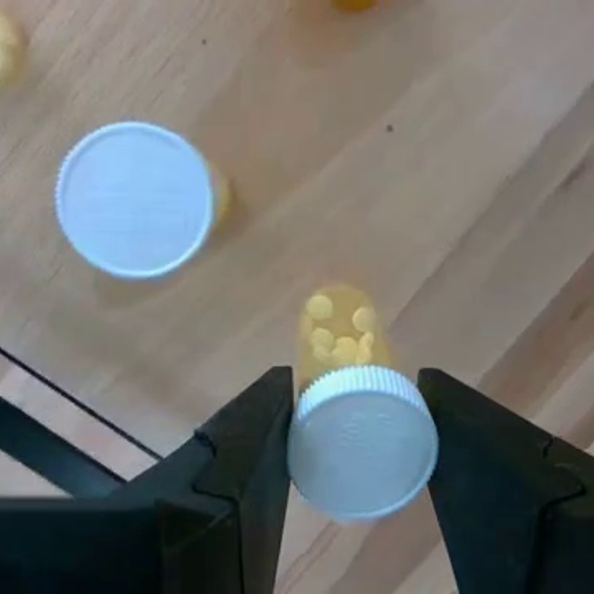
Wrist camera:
Told to pick the object farther left in the photo, which should the robot choose: the white cap seen at (358, 433) or the white-capped bottle seen at (136, 197)?

The white-capped bottle

After rotating this photo by 180 degrees, is the white cap seen at (358, 433) to the right or left of the white-capped bottle seen at (136, 197)?

Left

